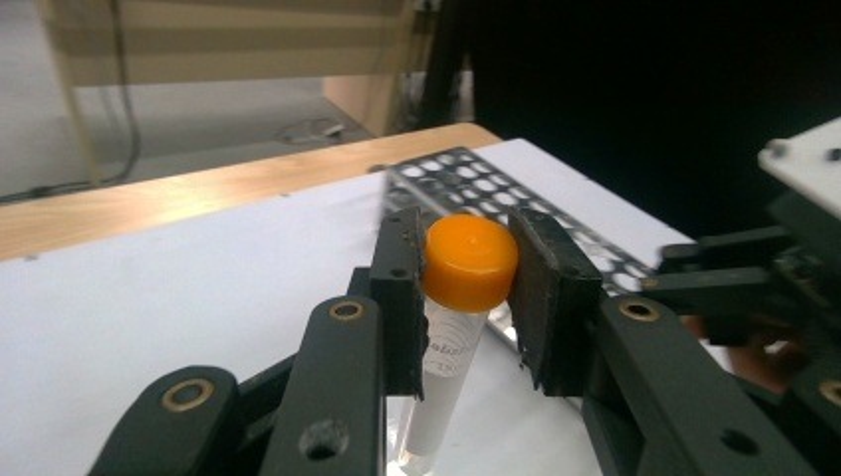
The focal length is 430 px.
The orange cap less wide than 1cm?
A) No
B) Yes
A
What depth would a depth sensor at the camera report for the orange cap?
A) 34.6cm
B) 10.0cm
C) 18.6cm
B
